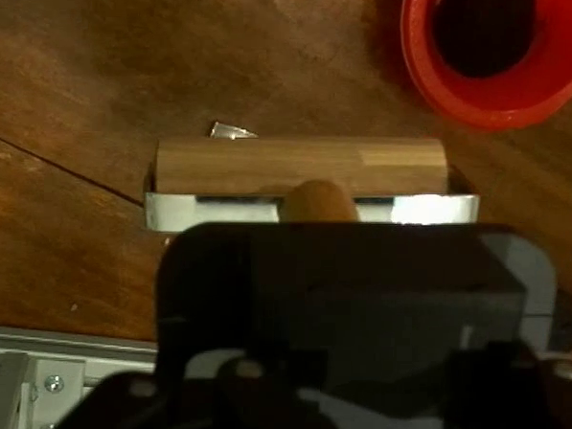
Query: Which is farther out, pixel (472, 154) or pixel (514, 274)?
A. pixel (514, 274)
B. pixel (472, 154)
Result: B. pixel (472, 154)
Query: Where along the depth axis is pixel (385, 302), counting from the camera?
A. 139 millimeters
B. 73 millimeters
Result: A. 139 millimeters
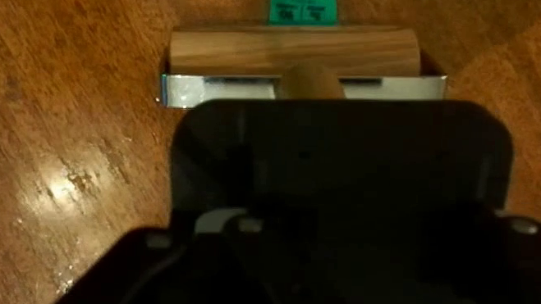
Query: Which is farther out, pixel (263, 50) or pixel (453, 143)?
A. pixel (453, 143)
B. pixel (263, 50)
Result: B. pixel (263, 50)
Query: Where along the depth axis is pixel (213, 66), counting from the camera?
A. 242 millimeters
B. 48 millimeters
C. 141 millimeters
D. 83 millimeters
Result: A. 242 millimeters
